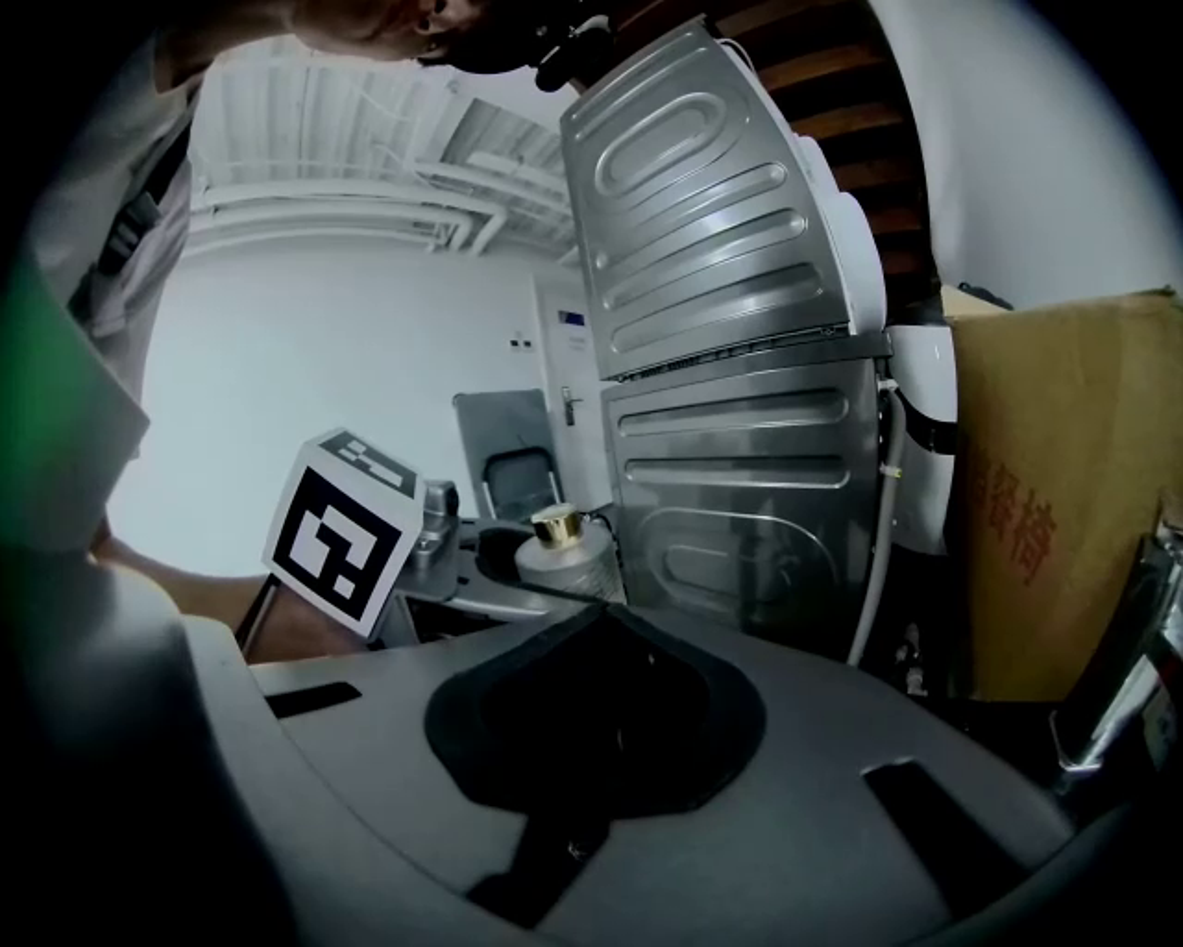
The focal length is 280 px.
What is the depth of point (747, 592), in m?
0.446
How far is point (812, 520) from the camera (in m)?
0.354
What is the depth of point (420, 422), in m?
1.495
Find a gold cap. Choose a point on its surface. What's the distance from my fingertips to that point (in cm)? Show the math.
Where the fingertips would meet: pixel (584, 600), depth: about 10.7 cm
Gold cap: pixel (557, 524), depth: about 16.2 cm
Forward = object depth - fingertip depth = 16.2 - 10.7 = 5.5 cm
Right of the fingertips: about -1.9 cm
Down from the fingertips: about -2.1 cm
Distance = sqrt(forward^2 + right^2 + down^2) = sqrt(5.5^2 + (-1.9)^2 + (-2.1)^2) = 6.2 cm
